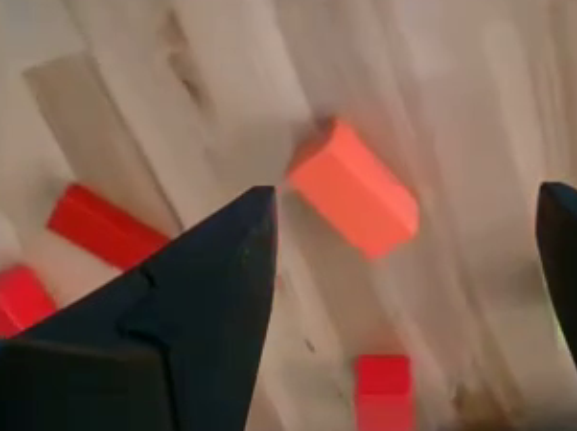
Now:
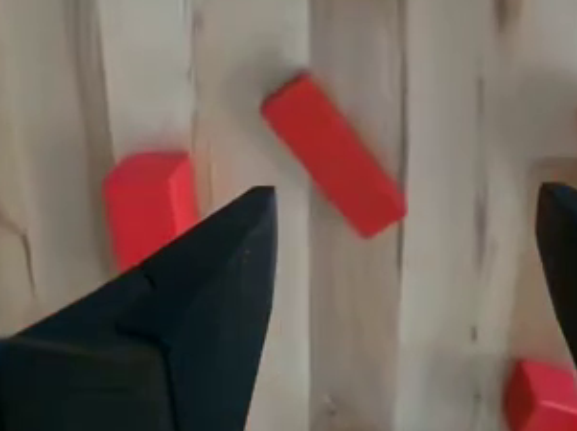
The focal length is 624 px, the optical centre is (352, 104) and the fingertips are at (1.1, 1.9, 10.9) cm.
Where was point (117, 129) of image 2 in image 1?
out of view
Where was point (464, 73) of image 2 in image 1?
[193, 148]
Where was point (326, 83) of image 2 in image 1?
[94, 187]
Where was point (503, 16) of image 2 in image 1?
[195, 94]
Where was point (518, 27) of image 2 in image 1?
[211, 98]
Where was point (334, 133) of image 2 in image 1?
[117, 223]
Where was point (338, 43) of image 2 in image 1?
[88, 154]
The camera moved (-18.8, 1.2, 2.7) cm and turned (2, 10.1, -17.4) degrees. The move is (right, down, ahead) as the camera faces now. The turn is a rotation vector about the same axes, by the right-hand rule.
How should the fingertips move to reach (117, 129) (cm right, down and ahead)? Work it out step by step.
Match in image 1: out of view, so can't triangulate
Depth by eye ≈ 27.8 cm
Right of the camera = (x - centre x) * depth / focal length = (117 - 352) * 27.8 / 624 = -10.5 cm
Down from the camera = (y - centre y) * depth / focal length = (129 - 104) * 27.8 / 624 = 1.1 cm
Offset = (right, down, depth) - fingertips = (-10.5, 1.1, 27.8) - (1.1, 1.9, 10.9) = (-11.6, -0.8, 16.9) cm
If I closed now, would that point be between the fingertips? no
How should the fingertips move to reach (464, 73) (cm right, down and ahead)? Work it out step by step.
Match in image 1: (193, 148)
Lens distortion: small
With the camera's turn undone = (193, 148) rotated by (-2, -10.1, 17.4) degrees = (60, 103)
Shift in x = 60 - 464 = -404 px
Pixels from centre = 60 - 352 = -292 px
Depth = (focal length * move right - pixels from centre * move ahead) / shift = (624 * (-18.8) - (-292) * 2.7) / (-404) = (-11731.2 - (-788.4)) / (-404) = -10942.8 / (-404) = 27.1 cm
Right of the camera = (x - centre x) * depth / focal length = (464 - 352) * 27.1 / 624 = 4.9 cm
Down from the camera = (y - centre y) * depth / focal length = (73 - 104) * 27.1 / 624 = -1.3 cm
Offset = (right, down, depth) - fingertips = (4.9, -1.3, 27.1) - (1.1, 1.9, 10.9) = (3.8, -3.2, 16.2) cm
If I closed now, would that point be between the fingertips? no
